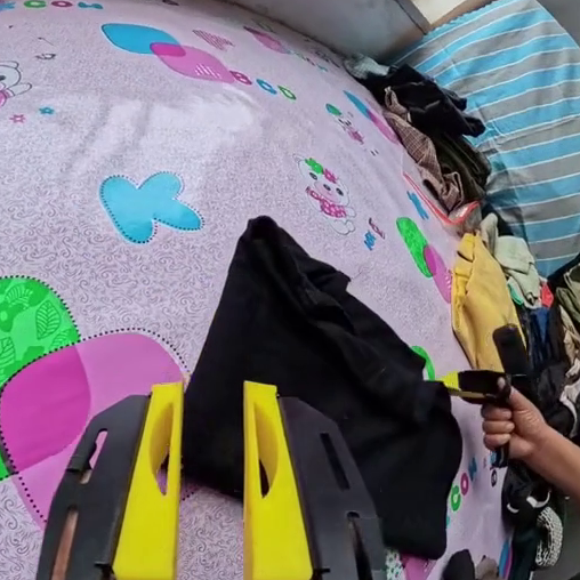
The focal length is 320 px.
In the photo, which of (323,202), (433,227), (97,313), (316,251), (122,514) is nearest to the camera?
(122,514)

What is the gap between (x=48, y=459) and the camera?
0.117 meters

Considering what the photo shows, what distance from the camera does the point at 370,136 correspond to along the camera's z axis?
0.740 meters

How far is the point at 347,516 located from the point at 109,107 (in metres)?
0.369

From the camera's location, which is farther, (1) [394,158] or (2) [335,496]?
(1) [394,158]

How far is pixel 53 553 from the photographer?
39 mm

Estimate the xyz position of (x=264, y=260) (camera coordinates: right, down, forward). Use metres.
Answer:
(-0.022, -0.026, 0.287)

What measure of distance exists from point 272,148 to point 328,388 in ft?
0.982

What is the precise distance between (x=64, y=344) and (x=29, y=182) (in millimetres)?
134

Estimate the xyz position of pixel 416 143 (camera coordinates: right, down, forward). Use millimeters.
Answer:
(381, -440, 911)

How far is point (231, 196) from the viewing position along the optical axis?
0.311m

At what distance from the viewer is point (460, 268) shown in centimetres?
69.8

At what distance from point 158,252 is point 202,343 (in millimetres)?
76

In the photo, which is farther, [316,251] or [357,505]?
[316,251]

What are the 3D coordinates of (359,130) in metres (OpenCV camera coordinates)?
(0.166, -0.357, 0.703)

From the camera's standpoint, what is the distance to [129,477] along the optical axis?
6.4cm

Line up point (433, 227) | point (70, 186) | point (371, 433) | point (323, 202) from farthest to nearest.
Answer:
point (433, 227), point (323, 202), point (371, 433), point (70, 186)

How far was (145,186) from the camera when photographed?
0.251 m

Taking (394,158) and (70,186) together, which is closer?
(70,186)

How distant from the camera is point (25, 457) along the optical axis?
0.110 meters

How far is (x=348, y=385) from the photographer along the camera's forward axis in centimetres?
29.9

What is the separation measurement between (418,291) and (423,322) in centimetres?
5.5

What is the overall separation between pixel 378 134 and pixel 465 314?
49.2 centimetres
